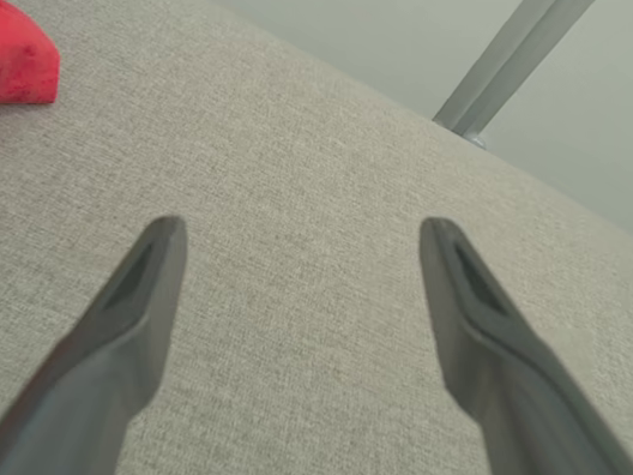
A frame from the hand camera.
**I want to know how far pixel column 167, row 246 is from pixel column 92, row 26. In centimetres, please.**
It comes to 25.5 cm.

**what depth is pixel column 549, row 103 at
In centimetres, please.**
Estimated at 74.5 cm.

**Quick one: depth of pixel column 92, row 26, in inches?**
Its depth is about 11.8 in.

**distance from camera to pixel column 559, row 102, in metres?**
I'd say 0.741 m.

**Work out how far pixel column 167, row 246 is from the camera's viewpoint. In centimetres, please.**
The depth is 9.3 cm.

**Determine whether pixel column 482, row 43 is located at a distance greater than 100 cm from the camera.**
nope

